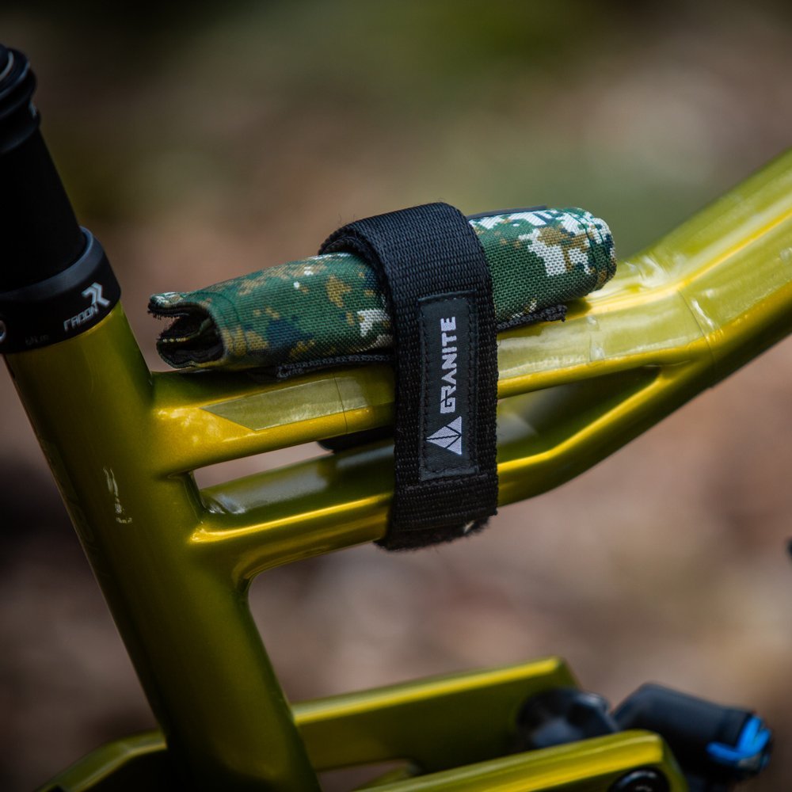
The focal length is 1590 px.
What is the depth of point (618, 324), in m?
0.501
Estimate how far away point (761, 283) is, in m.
0.510
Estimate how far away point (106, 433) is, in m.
0.453
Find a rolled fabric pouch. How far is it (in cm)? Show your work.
Location: (355, 297)
Edges: (158, 341), (611, 249)
Apparent size = sqrt((611 - 158)^2 + (341 - 249)^2) = 462 px
True size ≈ 13.4 cm
Distance from the camera = focal length * true size / apparent size = 1590 * 13.4 / 462 = 46.1 cm
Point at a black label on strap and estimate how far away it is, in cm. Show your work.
Location: (447, 386)
Edges: (447, 295), (447, 475)
Apparent size = 475 - 295 = 180 px
True size ≈ 5.3 cm
Distance from the camera = focal length * true size / apparent size = 1590 * 5.3 / 180 = 46.8 cm
